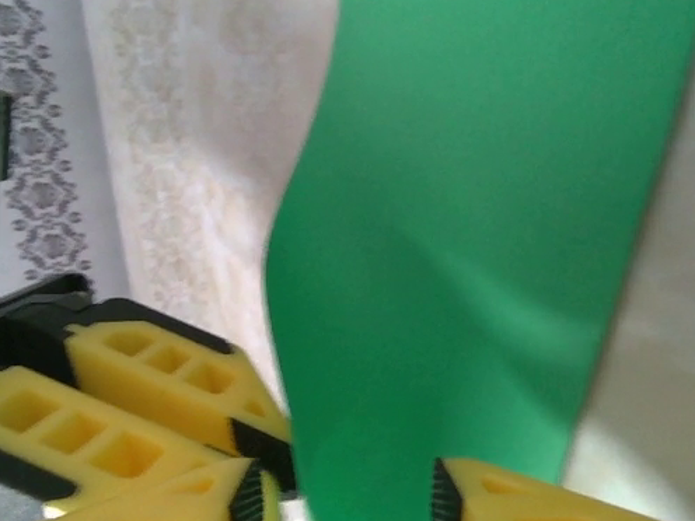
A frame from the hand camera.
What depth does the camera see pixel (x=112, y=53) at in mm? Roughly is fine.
About 448 mm.
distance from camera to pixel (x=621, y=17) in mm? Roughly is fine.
About 80 mm.
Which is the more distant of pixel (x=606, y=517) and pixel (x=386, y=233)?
Pixel (x=386, y=233).
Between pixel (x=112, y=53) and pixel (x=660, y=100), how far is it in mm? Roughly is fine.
About 462 mm.
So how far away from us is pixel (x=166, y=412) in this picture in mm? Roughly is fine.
About 126 mm.
